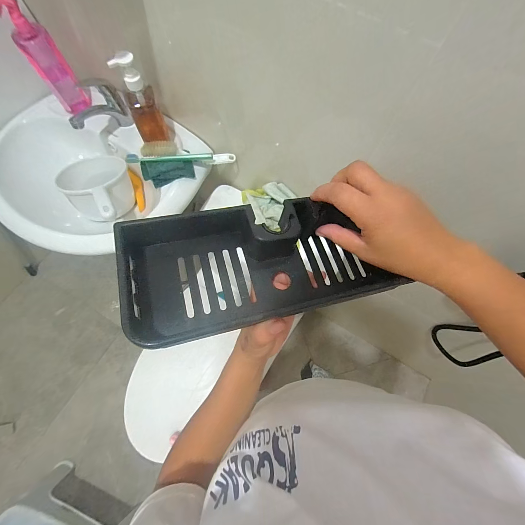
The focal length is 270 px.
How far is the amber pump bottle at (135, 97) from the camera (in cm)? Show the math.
Edges: (118, 51), (160, 142)
Actual size ≈ 20.1 cm
Apparent size = √((160 − 118)² + (142 − 51)²) = 100 px
Depth = focal length × actual size ÷ apparent size = 270 × 20.1 ÷ 100 = 54.3 cm
